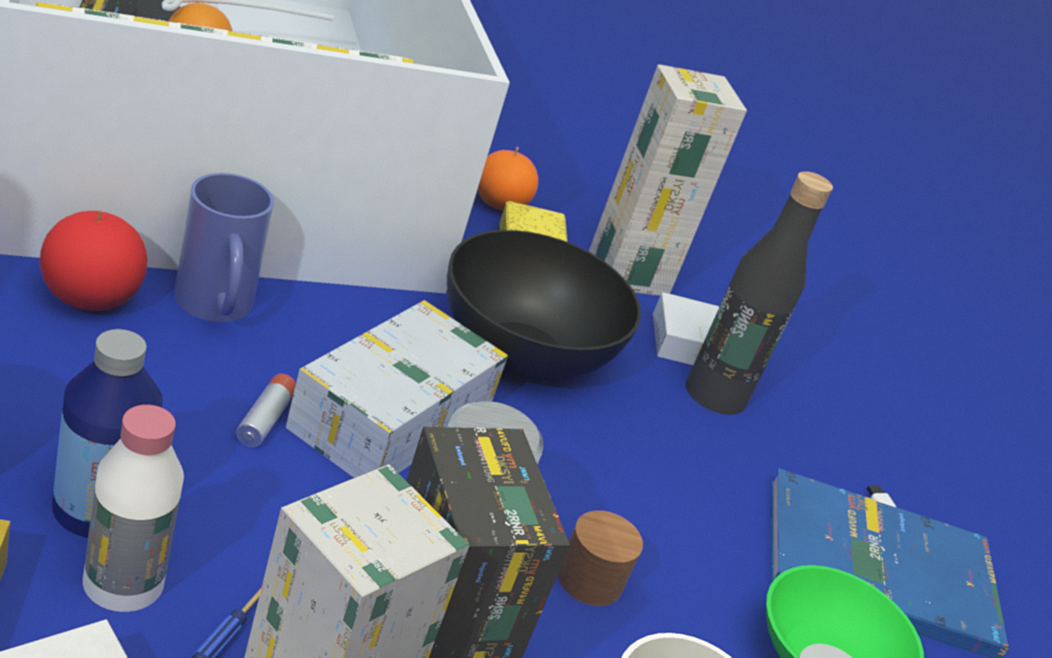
The estimated depth of the book @ [892, 559] from the camera is 108 cm.
By my estimate, the box @ [498, 532] is 75 cm from the camera.
Of pixel [851, 345] and the mug @ [223, 246], the one sitting further away is pixel [851, 345].
Along the camera's viewing axis, the screwdriver @ [225, 632] is 84 cm out.
The distance from the camera to pixel [126, 155] comes out to 107 cm.
Seen from the camera, pixel [182, 289] lies at a depth of 110 cm.
